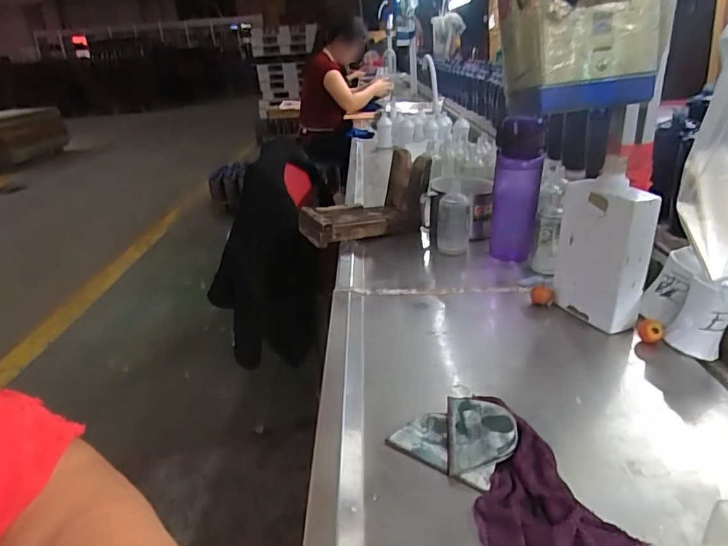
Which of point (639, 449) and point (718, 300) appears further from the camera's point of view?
point (718, 300)

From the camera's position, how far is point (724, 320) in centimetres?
57.2

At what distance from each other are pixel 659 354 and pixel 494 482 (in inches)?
12.82

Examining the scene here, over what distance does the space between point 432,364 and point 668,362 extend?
27.9 cm

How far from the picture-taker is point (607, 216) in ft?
1.947

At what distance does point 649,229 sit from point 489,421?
0.314m

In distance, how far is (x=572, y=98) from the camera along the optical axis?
1.903 ft

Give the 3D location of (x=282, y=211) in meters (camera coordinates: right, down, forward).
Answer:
(-0.216, -0.163, 1.332)

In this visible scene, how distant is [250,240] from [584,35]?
1035 millimetres

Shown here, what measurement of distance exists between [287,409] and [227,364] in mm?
352

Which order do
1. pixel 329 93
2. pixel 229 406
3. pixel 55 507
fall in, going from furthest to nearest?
1. pixel 329 93
2. pixel 229 406
3. pixel 55 507

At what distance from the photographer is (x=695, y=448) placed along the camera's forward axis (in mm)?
453

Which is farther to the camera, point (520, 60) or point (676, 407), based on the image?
point (520, 60)

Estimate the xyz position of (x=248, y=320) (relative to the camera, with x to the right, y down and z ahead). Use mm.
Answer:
(-320, 132, 1402)

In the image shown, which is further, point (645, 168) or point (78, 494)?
point (645, 168)

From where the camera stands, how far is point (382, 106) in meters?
2.733

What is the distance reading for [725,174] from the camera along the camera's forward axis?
41.9 cm

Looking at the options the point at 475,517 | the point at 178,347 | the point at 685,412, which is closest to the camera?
the point at 475,517

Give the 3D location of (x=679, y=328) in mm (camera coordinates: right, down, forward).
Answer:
(372, 65, 600)

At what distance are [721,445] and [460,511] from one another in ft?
0.849

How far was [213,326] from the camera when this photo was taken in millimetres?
2005

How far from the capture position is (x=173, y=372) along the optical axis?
5.971 feet

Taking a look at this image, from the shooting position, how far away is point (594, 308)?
641 mm
